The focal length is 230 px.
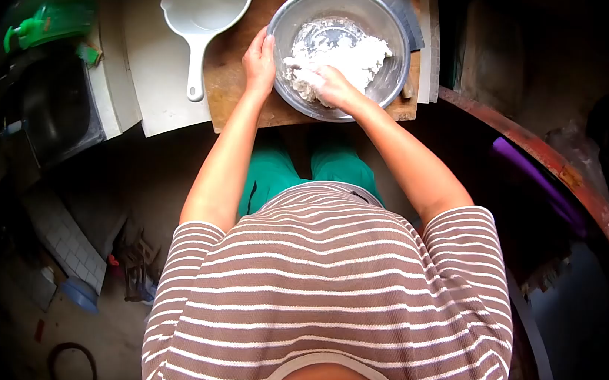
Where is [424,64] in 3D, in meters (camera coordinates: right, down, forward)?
(0.311, -0.330, 0.471)

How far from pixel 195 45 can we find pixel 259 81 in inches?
5.89

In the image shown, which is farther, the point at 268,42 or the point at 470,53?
the point at 470,53

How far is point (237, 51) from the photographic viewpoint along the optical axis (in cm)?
41.6

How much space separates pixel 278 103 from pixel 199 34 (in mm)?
242

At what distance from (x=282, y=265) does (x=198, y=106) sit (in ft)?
1.549

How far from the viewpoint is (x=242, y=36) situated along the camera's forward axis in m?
0.398

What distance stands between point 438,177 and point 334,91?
8.08 inches

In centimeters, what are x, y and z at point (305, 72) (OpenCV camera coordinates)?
(0.2, -19.8, 35.1)

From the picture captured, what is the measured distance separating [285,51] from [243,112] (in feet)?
0.617

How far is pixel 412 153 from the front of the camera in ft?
1.002

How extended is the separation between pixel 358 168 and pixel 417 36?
1.285 ft

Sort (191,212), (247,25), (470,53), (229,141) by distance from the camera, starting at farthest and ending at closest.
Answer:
(470,53)
(247,25)
(229,141)
(191,212)

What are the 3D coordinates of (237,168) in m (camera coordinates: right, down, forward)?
(-0.105, -0.035, 0.350)

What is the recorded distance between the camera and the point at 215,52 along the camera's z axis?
1.334 feet

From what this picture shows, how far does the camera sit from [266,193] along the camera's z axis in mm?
598

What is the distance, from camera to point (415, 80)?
0.465 metres

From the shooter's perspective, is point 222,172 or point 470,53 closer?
point 222,172

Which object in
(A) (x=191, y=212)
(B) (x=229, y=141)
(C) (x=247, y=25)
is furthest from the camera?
(C) (x=247, y=25)

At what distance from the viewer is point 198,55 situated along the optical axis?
1.090 feet

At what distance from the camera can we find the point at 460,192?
0.917 ft

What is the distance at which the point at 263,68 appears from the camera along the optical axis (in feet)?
1.136

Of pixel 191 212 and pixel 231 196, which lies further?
pixel 231 196
